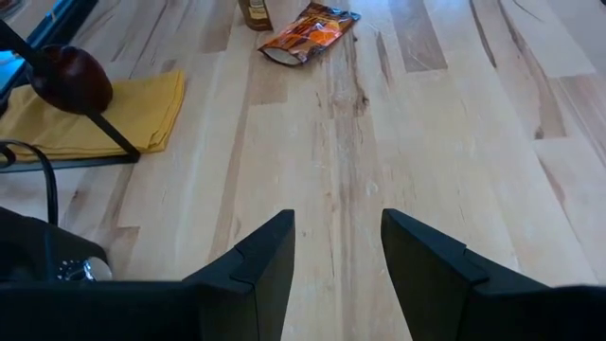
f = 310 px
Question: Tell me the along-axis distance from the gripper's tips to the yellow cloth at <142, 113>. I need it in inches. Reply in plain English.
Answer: Looking down the gripper's axis, the fingertips are behind the yellow cloth at <142, 113> by 10.3 in.

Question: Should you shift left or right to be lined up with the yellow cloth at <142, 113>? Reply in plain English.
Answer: For alignment with the yellow cloth at <142, 113>, the direction of travel is left.

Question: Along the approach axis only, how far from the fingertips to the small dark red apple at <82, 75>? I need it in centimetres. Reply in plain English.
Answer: The along-axis distance from the fingertips to the small dark red apple at <82, 75> works out to 24.6 cm.

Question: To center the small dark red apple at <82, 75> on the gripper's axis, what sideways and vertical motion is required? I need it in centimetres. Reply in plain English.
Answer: The in-plane displacement from the gripper axis to the small dark red apple at <82, 75> amounts to 25.2 cm left and 4.4 cm up.

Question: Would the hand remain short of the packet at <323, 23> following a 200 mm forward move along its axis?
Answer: yes

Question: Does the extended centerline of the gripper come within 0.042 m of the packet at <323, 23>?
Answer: no

